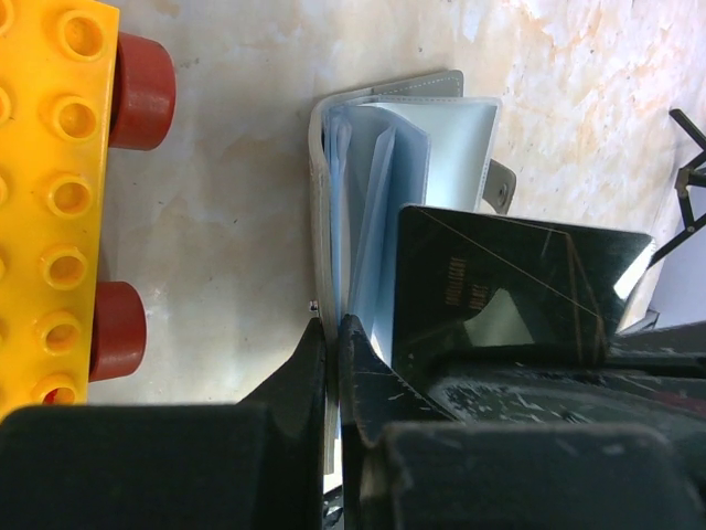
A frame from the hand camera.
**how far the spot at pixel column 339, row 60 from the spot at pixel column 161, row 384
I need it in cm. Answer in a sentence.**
From the spot at pixel column 339, row 60 to the spot at pixel column 161, row 384 it is 13.3 centimeters.

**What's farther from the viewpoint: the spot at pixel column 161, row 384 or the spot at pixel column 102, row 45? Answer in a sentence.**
For the spot at pixel column 161, row 384 versus the spot at pixel column 102, row 45, the deeper object is the spot at pixel column 161, row 384.

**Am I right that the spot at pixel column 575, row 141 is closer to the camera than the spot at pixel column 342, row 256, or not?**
No

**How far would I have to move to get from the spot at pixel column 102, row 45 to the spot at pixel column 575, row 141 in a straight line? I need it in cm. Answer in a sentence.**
A string stretched from the spot at pixel column 102, row 45 to the spot at pixel column 575, row 141 would measure 32.3 centimeters.

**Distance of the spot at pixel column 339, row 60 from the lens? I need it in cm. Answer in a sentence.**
The camera depth at the spot at pixel column 339, row 60 is 17.4 centimeters.

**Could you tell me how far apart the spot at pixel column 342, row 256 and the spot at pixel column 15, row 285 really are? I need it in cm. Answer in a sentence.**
The real-world distance between the spot at pixel column 342, row 256 and the spot at pixel column 15, row 285 is approximately 8.3 centimeters.

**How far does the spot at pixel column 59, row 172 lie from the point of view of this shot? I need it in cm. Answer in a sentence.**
The spot at pixel column 59, row 172 appears at a camera distance of 9.7 centimeters.

